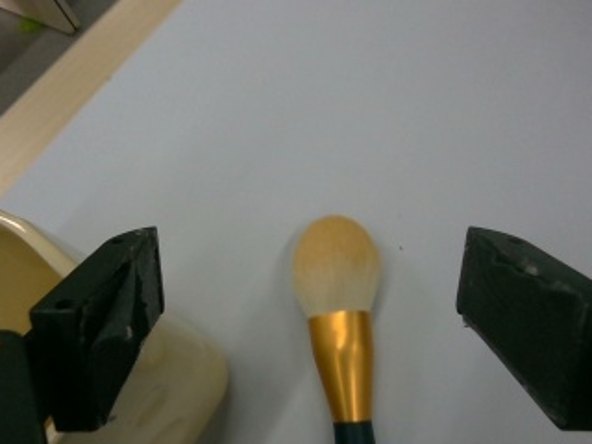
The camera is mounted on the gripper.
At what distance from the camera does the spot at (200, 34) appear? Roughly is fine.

32 centimetres.

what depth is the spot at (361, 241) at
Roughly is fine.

19 centimetres.

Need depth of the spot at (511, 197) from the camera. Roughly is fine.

22 centimetres.

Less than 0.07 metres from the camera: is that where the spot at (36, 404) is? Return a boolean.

True

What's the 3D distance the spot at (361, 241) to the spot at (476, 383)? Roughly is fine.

8 centimetres.

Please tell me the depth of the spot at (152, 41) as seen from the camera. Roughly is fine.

33 centimetres.

